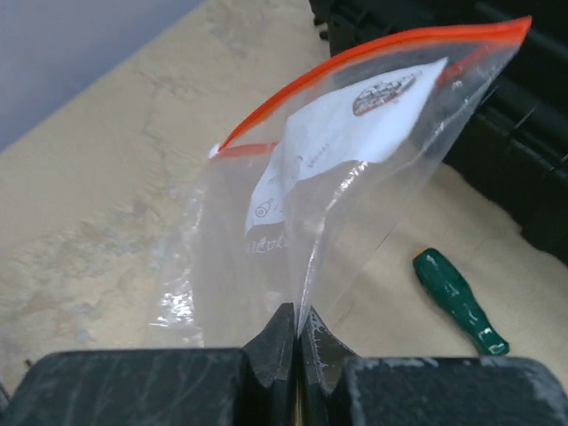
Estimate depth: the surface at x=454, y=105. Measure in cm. Looks like 13.2 cm.
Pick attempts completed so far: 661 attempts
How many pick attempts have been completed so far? 661 pick attempts have been completed so far.
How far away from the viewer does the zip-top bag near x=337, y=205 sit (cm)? 12.5 cm, roughly.
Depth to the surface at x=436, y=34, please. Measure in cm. About 14.2 cm from the camera.
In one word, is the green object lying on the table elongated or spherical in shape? Elongated
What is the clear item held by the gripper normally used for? storing small items
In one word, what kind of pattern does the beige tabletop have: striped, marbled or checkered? Marbled
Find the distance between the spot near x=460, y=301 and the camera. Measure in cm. The spot near x=460, y=301 sits about 25.9 cm away.
